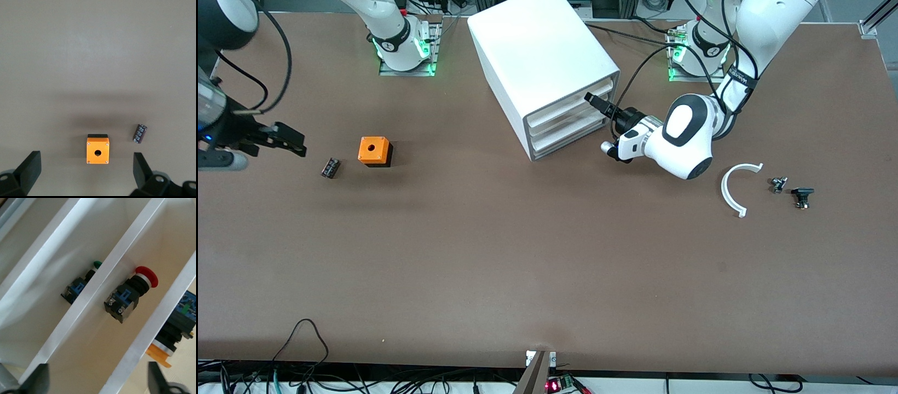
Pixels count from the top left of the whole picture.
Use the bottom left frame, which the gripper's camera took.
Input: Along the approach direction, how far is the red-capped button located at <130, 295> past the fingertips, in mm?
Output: Still 80 millimeters.
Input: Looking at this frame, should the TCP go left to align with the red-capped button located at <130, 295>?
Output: No
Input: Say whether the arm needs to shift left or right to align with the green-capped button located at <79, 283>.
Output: Left, I think.
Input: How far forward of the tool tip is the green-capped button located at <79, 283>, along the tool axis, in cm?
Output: Approx. 11 centimeters.
